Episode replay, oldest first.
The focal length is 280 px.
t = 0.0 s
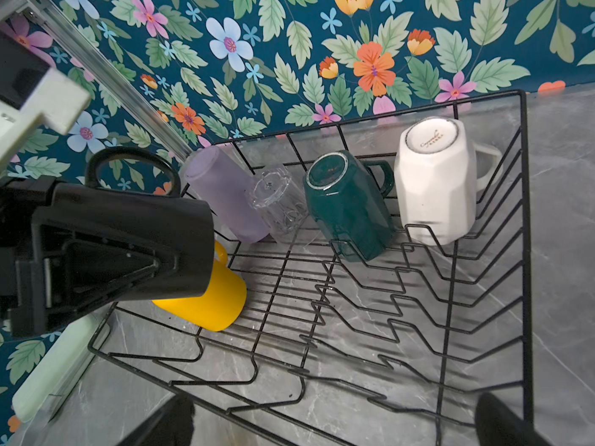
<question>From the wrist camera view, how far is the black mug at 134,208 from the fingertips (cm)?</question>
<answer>About 18.6 cm.</answer>
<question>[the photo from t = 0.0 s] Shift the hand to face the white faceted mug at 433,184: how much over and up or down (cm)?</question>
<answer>I'd say 9.6 cm to the right and 1.6 cm up.</answer>
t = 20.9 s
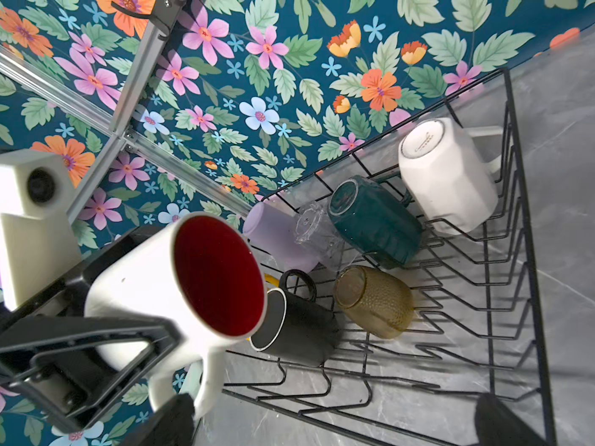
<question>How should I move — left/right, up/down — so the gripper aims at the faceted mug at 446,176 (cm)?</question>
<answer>Jog 11.5 cm to the right and 1.9 cm up.</answer>
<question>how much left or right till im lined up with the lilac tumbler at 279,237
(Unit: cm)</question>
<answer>Probably 7.9 cm to the left.</answer>
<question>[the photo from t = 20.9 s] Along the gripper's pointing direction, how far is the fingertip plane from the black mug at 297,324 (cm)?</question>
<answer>Looks like 21.9 cm.</answer>
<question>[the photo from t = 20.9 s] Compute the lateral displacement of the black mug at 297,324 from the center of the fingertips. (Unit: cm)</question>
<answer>Maybe 3.8 cm to the left.</answer>
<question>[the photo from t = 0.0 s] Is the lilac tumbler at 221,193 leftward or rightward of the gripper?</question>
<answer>My answer: left.</answer>
